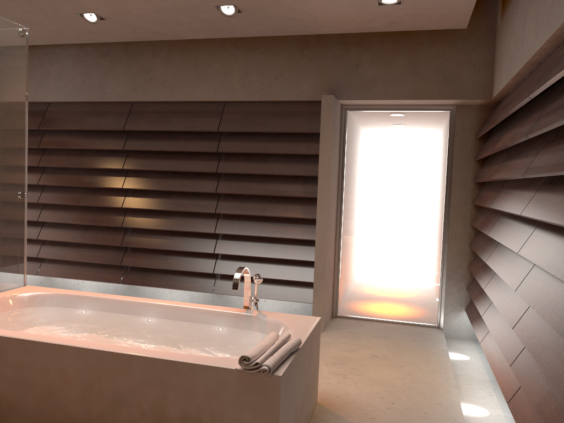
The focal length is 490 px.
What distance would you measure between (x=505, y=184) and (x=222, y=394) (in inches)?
92.5

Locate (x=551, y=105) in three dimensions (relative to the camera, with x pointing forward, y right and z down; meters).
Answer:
(2.23, 1.23, -0.48)

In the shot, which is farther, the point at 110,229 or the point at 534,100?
the point at 110,229

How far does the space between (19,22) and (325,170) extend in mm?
2836

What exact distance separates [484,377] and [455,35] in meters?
2.68

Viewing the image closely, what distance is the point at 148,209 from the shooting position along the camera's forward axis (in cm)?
473

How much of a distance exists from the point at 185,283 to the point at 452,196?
2.60 m

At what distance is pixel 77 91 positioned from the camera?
16.2 feet

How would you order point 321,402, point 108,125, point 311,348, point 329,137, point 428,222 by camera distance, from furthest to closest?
point 108,125, point 428,222, point 329,137, point 321,402, point 311,348

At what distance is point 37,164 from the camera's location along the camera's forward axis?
5.02 metres

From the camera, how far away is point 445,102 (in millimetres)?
4194

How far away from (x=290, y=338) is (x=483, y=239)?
221 centimetres

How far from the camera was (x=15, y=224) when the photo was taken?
317 cm

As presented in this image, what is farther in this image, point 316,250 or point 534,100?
point 316,250

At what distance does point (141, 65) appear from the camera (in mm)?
4753

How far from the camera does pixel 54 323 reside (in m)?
2.75

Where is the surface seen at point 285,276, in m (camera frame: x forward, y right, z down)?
(4.41, 0.03, 0.58)

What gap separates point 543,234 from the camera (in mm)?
2201

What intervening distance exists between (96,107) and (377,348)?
3565mm

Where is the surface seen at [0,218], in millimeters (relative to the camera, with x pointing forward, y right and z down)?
(3053, -1761, 46)

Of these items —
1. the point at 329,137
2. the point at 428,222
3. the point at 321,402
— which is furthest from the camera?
the point at 428,222

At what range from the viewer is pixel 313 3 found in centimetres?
336

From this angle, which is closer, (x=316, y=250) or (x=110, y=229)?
(x=316, y=250)
